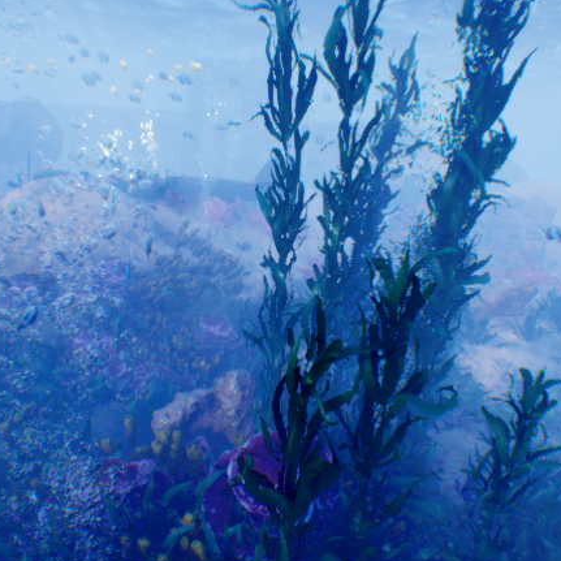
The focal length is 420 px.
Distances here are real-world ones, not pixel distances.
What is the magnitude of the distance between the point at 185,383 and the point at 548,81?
5297 cm

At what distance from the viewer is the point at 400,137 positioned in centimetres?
3379

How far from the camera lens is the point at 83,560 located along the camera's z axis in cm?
486

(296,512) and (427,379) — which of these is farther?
(427,379)

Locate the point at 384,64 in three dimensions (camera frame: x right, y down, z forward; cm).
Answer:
(1099, -2296, 4342)

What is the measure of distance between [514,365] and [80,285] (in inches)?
460

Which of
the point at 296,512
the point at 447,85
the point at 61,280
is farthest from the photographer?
the point at 447,85

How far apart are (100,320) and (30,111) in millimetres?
20560

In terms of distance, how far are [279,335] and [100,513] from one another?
3.52 m

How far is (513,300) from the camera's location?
1288 cm

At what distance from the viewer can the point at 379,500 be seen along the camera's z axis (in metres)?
6.17

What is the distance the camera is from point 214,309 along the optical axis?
13010 millimetres

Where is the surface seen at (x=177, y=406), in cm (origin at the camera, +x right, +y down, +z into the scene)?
(-195, 237, 795)

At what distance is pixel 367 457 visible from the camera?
164 inches

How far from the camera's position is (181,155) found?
33817mm

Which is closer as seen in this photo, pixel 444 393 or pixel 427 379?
pixel 427 379

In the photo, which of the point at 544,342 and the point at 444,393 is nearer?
the point at 444,393

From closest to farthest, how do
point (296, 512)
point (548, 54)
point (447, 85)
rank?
point (296, 512) < point (548, 54) < point (447, 85)

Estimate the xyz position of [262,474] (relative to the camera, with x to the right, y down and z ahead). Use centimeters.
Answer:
(-16, 162, 356)

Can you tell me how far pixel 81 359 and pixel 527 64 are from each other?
43.1 meters

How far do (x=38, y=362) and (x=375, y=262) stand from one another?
8.20 m

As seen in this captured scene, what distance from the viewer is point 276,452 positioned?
5.45 m

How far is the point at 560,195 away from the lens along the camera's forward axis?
23104 millimetres
